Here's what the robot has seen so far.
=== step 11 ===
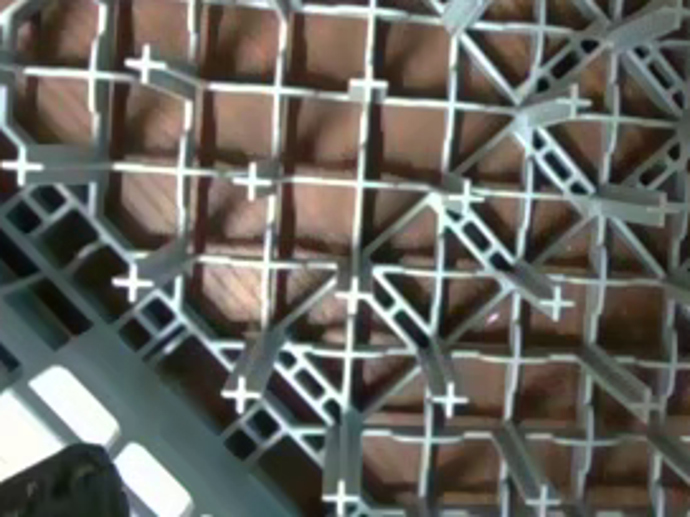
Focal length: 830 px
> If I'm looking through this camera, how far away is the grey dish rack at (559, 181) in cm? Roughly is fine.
37 cm
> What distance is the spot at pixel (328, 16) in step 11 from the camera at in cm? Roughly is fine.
38 cm
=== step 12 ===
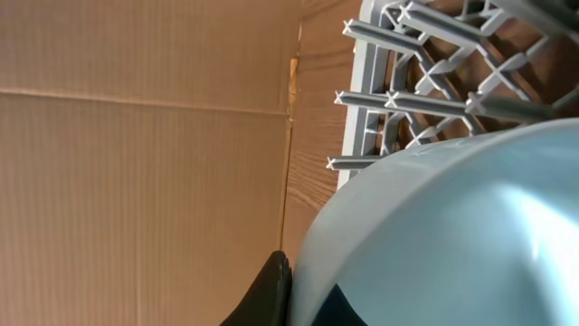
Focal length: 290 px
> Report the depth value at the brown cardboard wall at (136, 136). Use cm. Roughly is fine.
37 cm
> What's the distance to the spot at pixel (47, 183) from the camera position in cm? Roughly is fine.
33 cm
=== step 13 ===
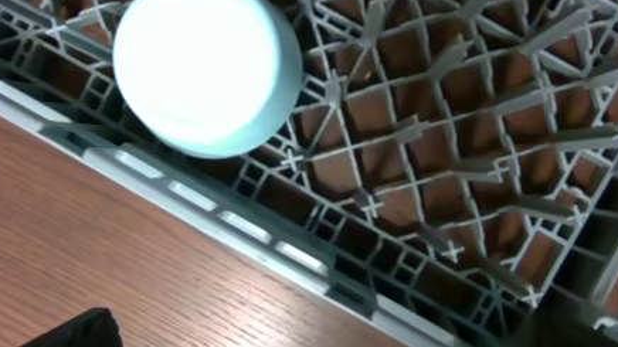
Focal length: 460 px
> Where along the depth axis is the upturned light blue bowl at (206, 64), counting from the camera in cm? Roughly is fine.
27 cm
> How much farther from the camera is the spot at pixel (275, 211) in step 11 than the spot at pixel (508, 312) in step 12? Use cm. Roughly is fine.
26 cm
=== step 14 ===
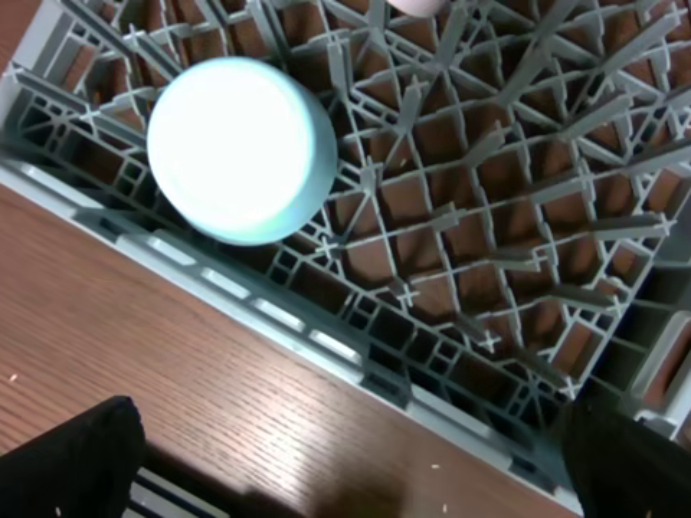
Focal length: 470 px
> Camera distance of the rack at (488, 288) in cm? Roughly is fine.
35 cm
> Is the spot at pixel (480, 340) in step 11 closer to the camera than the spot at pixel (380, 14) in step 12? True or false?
false
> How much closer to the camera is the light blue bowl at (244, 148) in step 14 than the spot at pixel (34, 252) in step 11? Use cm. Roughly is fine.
11 cm
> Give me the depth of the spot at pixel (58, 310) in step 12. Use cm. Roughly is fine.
36 cm
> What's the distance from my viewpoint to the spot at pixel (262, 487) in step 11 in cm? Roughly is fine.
40 cm
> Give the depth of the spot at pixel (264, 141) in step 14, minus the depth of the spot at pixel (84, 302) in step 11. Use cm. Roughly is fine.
-12 cm
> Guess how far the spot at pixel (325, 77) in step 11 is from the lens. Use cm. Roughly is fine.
38 cm
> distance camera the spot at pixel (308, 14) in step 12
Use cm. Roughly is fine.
43 cm
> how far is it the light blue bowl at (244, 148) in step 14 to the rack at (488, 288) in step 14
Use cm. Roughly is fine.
20 cm
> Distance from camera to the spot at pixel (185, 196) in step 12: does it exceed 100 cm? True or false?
false
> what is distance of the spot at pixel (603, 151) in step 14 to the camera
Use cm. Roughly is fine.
33 cm
